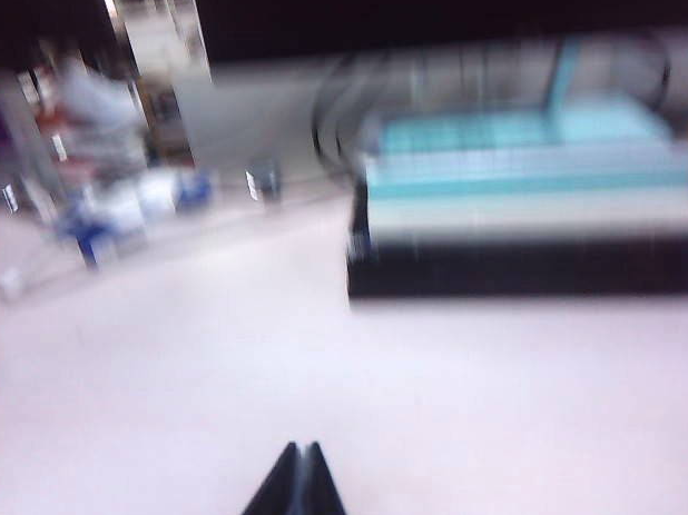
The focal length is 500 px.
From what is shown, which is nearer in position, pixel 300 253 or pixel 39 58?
pixel 300 253

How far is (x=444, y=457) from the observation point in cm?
29.6

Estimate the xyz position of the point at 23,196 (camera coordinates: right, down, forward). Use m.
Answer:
(-0.443, -0.085, 0.708)

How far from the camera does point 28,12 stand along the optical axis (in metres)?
0.691

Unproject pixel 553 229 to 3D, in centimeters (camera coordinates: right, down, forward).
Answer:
(16.9, -2.2, 40.8)

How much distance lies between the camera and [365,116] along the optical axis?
60.8 centimetres

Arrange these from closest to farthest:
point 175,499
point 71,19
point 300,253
point 175,499
point 300,253
point 71,19

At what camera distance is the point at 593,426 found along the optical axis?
305mm

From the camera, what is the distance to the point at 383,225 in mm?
426

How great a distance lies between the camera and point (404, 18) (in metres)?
0.410

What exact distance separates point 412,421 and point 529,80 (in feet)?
1.262

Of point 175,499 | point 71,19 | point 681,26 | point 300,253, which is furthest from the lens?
point 71,19

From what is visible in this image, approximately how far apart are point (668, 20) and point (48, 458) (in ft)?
1.792

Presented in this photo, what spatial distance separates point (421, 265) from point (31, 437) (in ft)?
0.991

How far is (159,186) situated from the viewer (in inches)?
24.67

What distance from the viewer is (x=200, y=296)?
0.470 meters

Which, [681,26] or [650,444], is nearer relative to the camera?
[650,444]

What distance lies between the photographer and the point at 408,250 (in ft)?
1.358

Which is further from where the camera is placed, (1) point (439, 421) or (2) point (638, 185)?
(2) point (638, 185)

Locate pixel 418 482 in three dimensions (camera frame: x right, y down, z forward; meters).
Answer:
(0.041, 0.125, 0.285)

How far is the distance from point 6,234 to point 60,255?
0.409 feet

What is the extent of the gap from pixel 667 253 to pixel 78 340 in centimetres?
47.8

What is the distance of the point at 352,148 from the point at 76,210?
1.201 ft
